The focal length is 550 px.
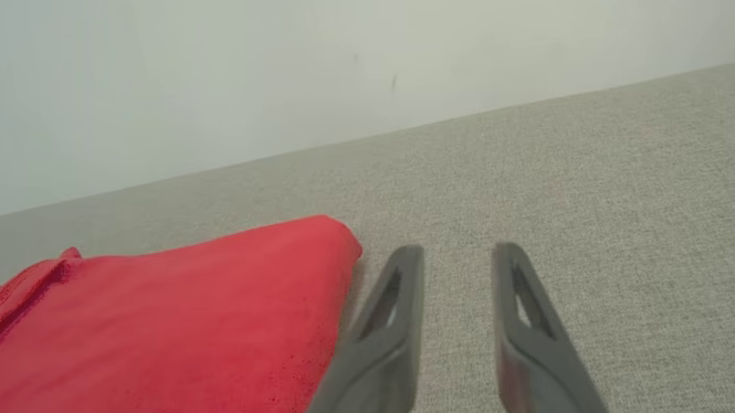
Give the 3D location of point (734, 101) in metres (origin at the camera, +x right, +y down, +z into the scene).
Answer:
(0.248, -0.074, 0.332)

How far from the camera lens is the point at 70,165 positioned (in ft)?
2.52

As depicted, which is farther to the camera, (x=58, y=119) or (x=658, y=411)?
(x=58, y=119)

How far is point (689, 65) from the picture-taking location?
54.1cm

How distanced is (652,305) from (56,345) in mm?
255

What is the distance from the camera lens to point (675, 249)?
0.728ft

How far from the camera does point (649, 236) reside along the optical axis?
0.23 meters

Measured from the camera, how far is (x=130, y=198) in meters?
0.51

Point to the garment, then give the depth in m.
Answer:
[102, 393], 0.219 m

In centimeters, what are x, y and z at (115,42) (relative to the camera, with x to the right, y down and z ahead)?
(-27.4, -18.1, 67.5)

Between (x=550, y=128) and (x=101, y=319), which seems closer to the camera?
(x=101, y=319)

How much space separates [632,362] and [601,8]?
466mm

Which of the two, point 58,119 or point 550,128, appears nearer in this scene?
point 550,128

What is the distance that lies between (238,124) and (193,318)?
0.48 metres

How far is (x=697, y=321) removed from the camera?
18.7 centimetres

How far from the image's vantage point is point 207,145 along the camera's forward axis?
0.71 meters

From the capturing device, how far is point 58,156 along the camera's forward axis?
766mm

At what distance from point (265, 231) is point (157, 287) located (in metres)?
0.06
